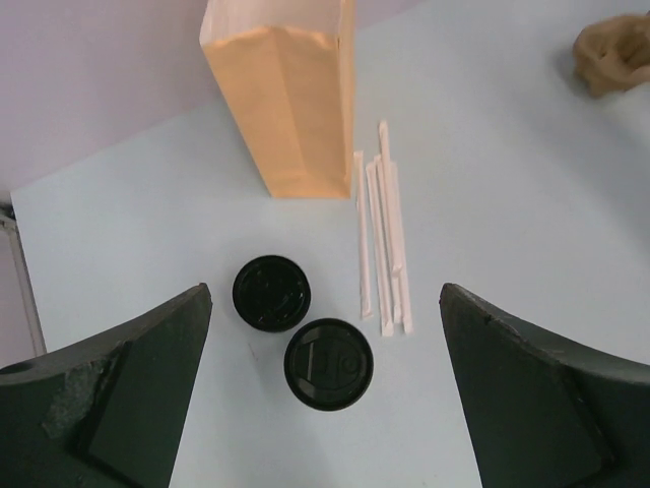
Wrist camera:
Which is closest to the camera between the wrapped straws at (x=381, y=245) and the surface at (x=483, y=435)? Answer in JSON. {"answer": "surface at (x=483, y=435)"}
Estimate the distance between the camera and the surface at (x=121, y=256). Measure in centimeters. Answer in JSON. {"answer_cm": 54.7}
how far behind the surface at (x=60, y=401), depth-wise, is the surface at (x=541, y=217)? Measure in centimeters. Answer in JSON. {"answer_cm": 45.2}
